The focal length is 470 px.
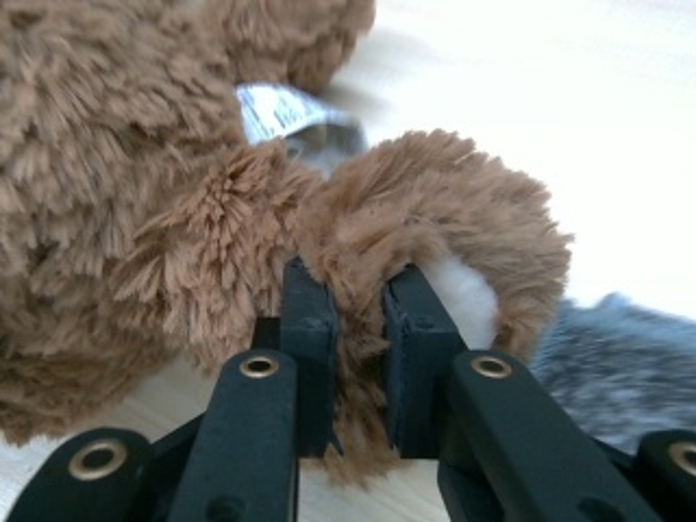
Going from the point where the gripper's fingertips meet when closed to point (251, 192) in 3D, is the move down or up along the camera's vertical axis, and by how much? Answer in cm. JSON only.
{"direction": "up", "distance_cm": 2.4}

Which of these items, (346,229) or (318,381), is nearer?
(318,381)

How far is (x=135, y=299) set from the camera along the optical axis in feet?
0.355

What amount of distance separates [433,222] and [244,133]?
0.206ft

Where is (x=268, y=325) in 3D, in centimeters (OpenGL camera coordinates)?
(-1.5, -1.2, -8.7)

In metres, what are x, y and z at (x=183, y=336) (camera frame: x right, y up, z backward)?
(-0.038, -0.017, -0.106)

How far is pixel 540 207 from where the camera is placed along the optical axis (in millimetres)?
133

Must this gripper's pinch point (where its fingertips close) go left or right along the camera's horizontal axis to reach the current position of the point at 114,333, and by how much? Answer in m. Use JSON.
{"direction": "left", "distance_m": 0.055}

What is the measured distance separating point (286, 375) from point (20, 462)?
0.473 feet

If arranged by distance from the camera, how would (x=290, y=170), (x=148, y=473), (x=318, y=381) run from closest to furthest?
(x=148, y=473) → (x=318, y=381) → (x=290, y=170)

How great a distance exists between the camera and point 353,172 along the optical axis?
119 millimetres

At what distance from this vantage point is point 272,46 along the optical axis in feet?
0.541

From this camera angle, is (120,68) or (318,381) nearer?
(318,381)

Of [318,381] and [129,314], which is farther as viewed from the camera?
[129,314]

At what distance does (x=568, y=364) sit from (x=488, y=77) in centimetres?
14.8

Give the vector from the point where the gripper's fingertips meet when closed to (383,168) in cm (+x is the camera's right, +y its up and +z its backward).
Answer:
(1.0, 3.0, -0.7)

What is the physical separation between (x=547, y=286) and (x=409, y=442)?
0.058 metres

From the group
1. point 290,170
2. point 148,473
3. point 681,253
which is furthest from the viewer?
point 681,253

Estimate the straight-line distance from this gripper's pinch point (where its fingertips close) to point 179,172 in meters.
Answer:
0.050

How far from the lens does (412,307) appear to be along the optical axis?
8.5 centimetres

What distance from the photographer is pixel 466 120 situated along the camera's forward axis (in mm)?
207

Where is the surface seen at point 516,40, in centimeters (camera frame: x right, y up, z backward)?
(7.8, 10.3, -22.7)

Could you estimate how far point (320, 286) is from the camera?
3.64 inches

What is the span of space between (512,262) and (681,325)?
0.286 feet

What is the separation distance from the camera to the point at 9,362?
0.094 meters

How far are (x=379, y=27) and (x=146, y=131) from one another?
16.7 cm

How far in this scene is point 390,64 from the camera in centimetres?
22.5
